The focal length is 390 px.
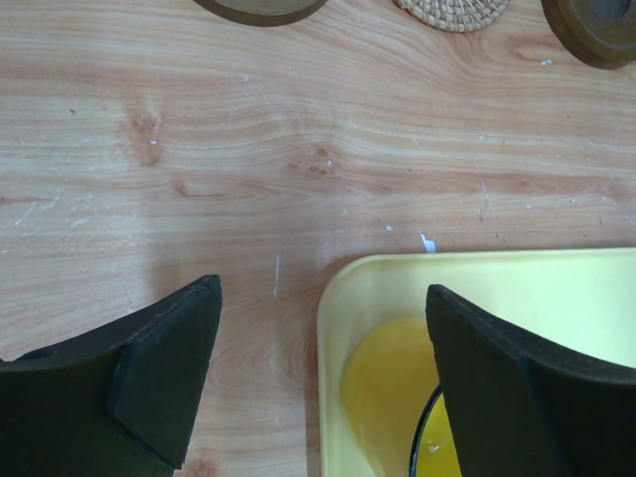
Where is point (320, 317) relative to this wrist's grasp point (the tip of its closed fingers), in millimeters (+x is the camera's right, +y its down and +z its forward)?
(-1, 22, 58)

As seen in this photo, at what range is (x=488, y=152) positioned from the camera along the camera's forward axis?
25.0 cm

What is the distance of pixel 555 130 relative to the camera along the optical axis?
266mm

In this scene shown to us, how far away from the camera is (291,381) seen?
0.207 meters

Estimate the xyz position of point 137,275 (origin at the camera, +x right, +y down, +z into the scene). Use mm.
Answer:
(-91, 16, 188)

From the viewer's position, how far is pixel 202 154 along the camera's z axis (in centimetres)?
19.9

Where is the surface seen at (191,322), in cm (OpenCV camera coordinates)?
(-4.0, 2.4, 11.7)

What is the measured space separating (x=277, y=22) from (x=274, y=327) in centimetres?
16.5

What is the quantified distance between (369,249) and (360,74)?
0.103 metres

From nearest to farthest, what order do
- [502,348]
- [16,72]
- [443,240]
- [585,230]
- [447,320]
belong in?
[502,348]
[447,320]
[16,72]
[443,240]
[585,230]

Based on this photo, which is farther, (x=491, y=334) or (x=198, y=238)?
(x=198, y=238)

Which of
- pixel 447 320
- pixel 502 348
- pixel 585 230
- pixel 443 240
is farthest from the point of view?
pixel 585 230

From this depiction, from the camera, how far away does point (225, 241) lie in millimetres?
201

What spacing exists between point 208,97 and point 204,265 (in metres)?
0.087

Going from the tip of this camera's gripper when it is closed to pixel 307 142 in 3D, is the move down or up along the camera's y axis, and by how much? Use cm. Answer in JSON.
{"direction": "up", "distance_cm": 7.4}

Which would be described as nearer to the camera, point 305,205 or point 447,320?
point 447,320

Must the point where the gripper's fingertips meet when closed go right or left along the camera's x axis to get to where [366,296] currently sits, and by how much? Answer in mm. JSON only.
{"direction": "right", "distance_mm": 24}

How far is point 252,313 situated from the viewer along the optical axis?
0.203 m

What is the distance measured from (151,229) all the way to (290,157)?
0.081 meters

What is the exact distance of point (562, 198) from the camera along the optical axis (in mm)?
265

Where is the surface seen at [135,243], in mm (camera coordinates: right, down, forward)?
(-92, 1, 189)

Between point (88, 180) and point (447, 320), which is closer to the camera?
point (447, 320)

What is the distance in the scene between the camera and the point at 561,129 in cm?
26.8

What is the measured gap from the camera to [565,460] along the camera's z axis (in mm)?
66

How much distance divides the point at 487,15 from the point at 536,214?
133mm

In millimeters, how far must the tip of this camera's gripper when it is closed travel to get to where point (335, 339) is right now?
72

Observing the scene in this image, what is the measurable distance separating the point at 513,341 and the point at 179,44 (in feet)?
0.669
